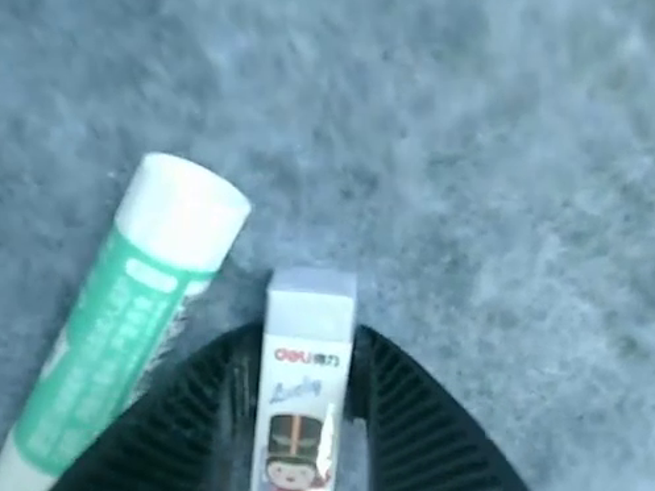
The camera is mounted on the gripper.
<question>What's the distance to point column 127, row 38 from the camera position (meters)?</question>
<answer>About 0.103 m.</answer>
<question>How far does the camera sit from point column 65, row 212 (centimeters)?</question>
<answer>It's roughly 11.2 cm from the lens.</answer>
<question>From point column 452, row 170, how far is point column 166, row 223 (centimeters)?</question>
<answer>Roughly 5.1 cm.</answer>
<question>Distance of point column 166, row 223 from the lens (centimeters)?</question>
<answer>9.8 cm or so.</answer>
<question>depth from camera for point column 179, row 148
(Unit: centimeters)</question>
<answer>Roughly 10.8 cm.</answer>
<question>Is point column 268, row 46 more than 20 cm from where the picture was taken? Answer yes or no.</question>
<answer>No.</answer>
